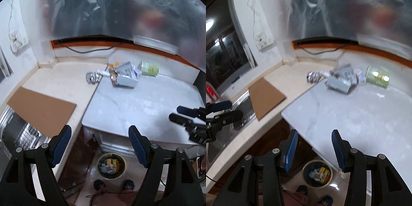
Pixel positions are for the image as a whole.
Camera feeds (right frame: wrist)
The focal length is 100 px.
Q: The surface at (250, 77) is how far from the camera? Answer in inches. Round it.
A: In this image, the depth of the surface at (250, 77) is roughly 31 in.
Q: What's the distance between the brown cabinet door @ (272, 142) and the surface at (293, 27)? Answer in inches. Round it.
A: Taking depth into account, the brown cabinet door @ (272, 142) and the surface at (293, 27) are 27 in apart.
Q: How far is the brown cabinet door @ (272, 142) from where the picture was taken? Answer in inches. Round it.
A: The brown cabinet door @ (272, 142) sits 18 in from the camera.
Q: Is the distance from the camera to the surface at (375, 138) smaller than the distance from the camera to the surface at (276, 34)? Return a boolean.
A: true
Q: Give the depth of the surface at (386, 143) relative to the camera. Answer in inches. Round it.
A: The estimated depth of the surface at (386, 143) from the camera is 8 in.
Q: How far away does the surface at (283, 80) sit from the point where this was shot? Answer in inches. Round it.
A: The distance between the lens and the surface at (283, 80) is 25 in.
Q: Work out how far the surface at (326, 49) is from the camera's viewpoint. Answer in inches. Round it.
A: The camera sees the surface at (326, 49) at a depth of 21 in.
